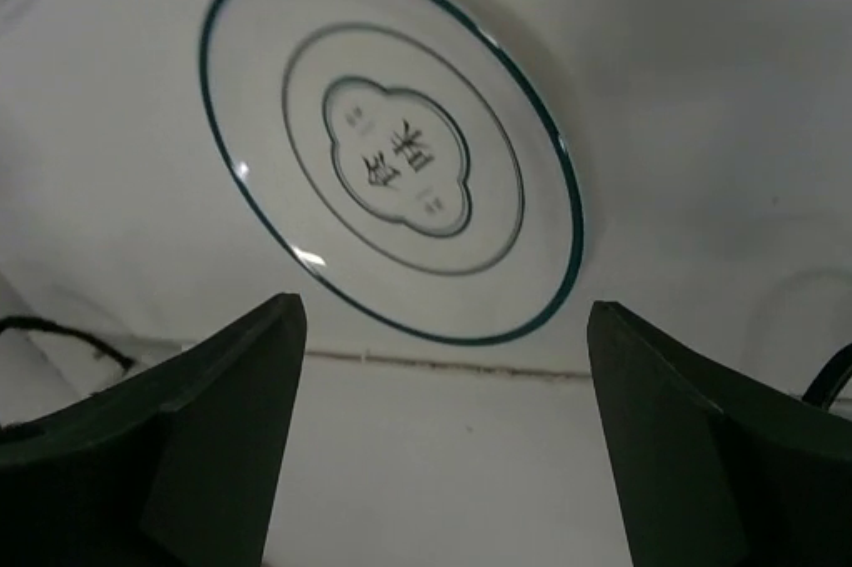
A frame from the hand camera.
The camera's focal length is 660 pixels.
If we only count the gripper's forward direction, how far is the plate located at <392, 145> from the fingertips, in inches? 4.8 in in the pointing direction.
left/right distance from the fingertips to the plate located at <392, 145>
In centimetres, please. Something like 2.2 cm left.
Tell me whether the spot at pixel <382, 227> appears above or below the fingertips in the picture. In the picture, the spot at pixel <382, 227> is above the fingertips.
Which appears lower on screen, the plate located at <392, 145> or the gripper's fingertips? The gripper's fingertips are lower in the 2D image.
